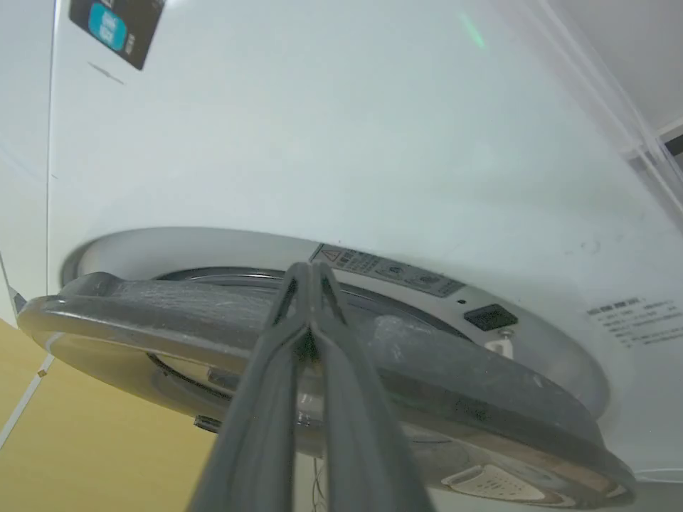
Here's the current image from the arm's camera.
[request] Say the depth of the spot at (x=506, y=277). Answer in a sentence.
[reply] The spot at (x=506, y=277) sits about 15.7 centimetres away.
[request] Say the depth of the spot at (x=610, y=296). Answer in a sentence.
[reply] The spot at (x=610, y=296) sits about 15.7 centimetres away.
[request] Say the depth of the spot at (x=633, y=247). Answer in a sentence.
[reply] The spot at (x=633, y=247) sits about 13.5 centimetres away.
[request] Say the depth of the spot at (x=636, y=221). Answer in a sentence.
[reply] The spot at (x=636, y=221) sits about 12.7 centimetres away.
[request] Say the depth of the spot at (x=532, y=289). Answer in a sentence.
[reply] The spot at (x=532, y=289) sits about 16.0 centimetres away.
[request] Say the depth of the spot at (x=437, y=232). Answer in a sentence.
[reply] The spot at (x=437, y=232) sits about 14.3 centimetres away.
